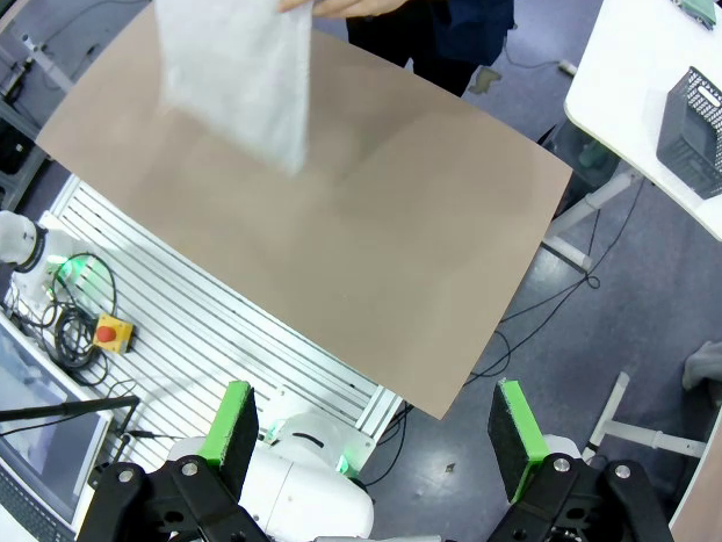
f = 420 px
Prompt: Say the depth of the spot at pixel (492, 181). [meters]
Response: Looks like 0.815 m.

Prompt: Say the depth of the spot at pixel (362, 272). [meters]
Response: Looks like 0.776 m.

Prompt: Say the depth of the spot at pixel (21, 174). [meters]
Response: Looks like 1.617 m.

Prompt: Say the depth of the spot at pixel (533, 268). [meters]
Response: Looks like 1.690 m.

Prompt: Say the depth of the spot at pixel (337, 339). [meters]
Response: Looks like 0.752 m.

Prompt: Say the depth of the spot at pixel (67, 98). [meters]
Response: Looks like 0.867 m.

